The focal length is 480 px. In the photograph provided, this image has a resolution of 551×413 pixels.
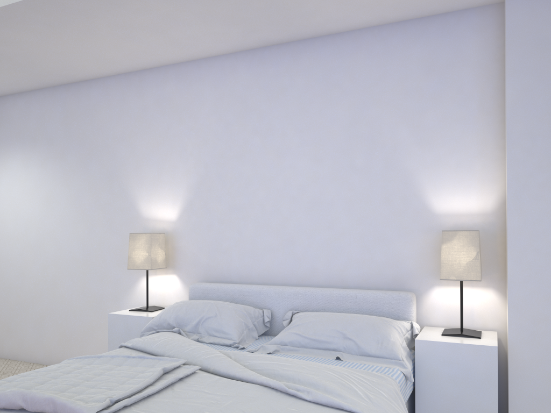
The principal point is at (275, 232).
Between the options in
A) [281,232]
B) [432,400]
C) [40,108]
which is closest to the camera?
[432,400]

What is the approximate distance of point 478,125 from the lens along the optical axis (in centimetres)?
280

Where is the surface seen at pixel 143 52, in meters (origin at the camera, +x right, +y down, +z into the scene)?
(-0.97, -1.31, 3.48)

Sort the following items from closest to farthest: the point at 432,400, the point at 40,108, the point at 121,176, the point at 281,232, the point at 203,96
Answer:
the point at 432,400
the point at 281,232
the point at 203,96
the point at 121,176
the point at 40,108

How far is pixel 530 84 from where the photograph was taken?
7.95 ft

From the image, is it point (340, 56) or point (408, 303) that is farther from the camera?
point (340, 56)

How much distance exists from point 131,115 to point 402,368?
2871 millimetres

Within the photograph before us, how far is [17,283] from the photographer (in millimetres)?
4452

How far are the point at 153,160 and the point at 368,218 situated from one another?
5.91ft

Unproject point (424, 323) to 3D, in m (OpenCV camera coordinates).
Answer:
(0.91, 0.56, 2.92)

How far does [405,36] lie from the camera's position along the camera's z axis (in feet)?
9.77

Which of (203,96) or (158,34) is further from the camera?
(203,96)

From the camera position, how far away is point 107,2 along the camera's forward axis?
274cm

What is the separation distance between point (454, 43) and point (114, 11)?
204cm

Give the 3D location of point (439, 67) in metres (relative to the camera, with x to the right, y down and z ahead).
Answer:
(0.99, -1.00, 2.89)

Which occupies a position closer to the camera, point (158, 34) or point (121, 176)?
point (158, 34)

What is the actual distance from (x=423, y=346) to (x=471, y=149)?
119 centimetres

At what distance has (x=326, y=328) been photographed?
266 centimetres

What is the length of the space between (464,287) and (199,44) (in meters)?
2.39

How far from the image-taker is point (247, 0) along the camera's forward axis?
2.72m

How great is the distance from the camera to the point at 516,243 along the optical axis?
244 centimetres

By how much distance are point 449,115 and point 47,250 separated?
11.6ft

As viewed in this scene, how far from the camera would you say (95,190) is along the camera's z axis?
4.05m
